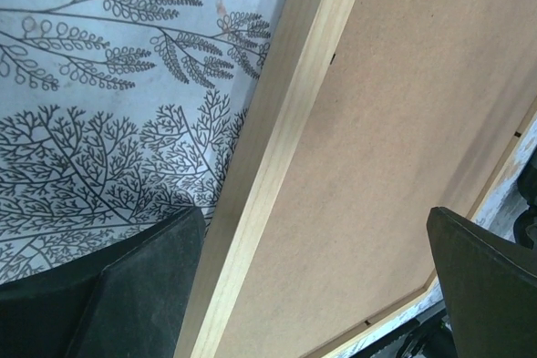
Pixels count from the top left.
Only counting the approach direction, the brown backing board at 469,11 is forward of the fingertip plane by 113 mm.
Aligning the TCP with the leaf-print cloth at 102,34 requires a shift to the left.
